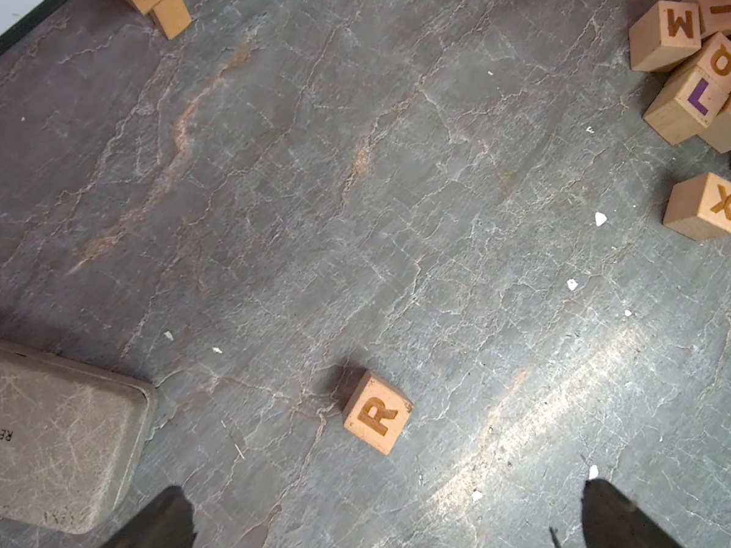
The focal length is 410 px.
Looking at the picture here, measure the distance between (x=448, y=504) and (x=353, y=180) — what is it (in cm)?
20.4

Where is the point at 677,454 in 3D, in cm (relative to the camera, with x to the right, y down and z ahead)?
(21.5, 11.6, 27.2)

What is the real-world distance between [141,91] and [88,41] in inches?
1.72

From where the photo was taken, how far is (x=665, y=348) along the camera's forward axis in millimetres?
277

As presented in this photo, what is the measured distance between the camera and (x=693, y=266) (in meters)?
0.284

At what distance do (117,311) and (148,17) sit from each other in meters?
0.176

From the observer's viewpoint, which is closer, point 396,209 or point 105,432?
point 105,432

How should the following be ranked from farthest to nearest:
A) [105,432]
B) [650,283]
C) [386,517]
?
[650,283] > [386,517] > [105,432]

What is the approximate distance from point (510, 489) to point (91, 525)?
23.6cm

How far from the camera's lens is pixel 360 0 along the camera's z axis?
0.282 meters

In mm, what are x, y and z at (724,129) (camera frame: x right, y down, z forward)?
(251, -94, 273)

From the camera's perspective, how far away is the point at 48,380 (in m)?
0.217

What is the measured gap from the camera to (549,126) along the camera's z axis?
0.284 meters

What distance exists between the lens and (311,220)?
26.8cm

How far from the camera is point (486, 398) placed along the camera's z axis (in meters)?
0.266

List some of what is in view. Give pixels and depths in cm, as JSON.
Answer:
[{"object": "desk", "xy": [439, 192], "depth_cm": 27.5}]

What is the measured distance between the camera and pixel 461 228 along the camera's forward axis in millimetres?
274
